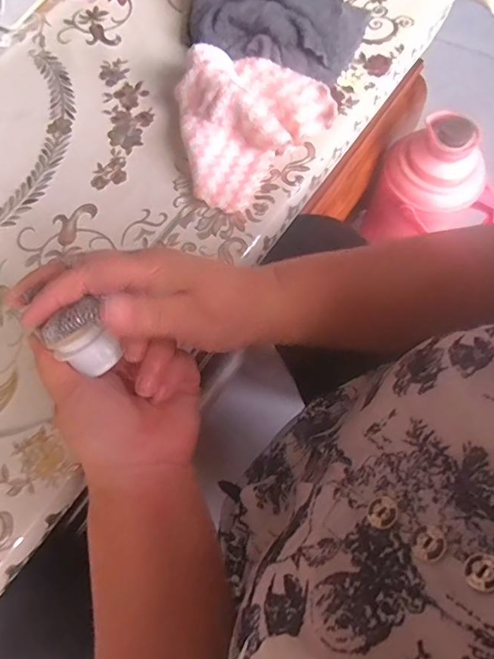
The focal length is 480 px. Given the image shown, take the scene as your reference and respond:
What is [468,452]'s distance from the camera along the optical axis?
0.22 meters

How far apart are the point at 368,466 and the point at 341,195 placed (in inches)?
21.65

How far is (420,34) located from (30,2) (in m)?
0.46

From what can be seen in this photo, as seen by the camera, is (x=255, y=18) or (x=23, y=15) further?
(x=23, y=15)

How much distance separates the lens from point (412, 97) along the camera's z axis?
2.524 feet

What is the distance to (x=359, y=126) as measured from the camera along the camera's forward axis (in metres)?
0.50

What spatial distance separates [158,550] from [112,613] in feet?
0.14

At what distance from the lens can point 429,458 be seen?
22.8 centimetres

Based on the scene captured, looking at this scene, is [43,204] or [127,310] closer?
[127,310]

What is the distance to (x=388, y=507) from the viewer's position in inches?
8.94

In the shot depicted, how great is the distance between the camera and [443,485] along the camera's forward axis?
0.705ft

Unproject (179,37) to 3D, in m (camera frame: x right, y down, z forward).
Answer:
(-0.075, -0.325, 0.516)

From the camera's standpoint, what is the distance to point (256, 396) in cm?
95.7

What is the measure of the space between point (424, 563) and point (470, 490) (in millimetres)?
36

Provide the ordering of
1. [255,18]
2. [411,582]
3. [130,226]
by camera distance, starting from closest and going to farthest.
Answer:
[411,582] → [130,226] → [255,18]

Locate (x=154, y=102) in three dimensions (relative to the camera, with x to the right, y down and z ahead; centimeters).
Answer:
(-9.8, -24.0, 49.2)

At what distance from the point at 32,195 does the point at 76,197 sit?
0.04 metres

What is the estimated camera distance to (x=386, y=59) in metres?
0.50

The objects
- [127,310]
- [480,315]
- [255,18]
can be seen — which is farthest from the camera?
[255,18]

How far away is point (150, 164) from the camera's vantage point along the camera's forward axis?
1.528 feet

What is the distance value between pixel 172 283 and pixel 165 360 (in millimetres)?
55

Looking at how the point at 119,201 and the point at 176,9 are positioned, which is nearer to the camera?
the point at 119,201

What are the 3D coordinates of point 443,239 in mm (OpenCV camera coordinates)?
(140, -65, 340)
